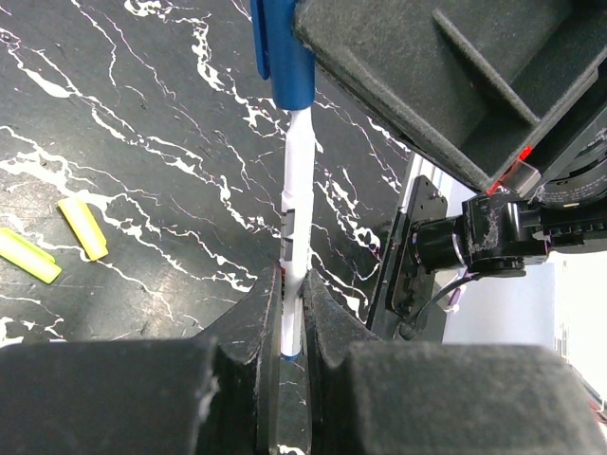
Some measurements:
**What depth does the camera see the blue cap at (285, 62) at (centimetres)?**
8.5 centimetres

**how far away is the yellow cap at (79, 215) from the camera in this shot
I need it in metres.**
0.231 metres

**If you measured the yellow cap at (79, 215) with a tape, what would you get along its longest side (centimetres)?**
4.1 centimetres

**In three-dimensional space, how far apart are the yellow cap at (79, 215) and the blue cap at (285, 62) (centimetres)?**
20.0 centimetres

